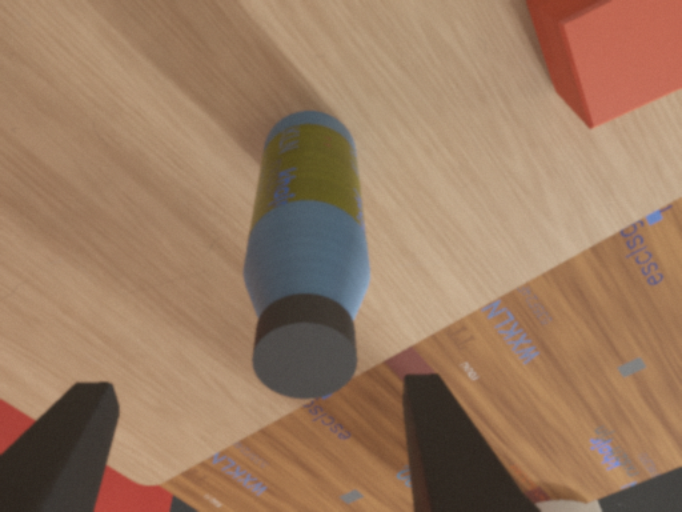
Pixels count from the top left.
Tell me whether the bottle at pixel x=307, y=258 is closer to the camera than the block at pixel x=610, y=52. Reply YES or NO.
YES.
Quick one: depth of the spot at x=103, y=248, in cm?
The spot at x=103, y=248 sits about 31.3 centimetres away.
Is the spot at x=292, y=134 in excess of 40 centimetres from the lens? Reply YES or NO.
NO.
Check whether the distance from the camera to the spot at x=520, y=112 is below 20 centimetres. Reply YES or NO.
NO.
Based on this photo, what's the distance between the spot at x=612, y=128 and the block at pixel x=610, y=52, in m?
Just about 0.073 metres.
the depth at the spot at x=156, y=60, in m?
Roughly 0.260 metres from the viewpoint.
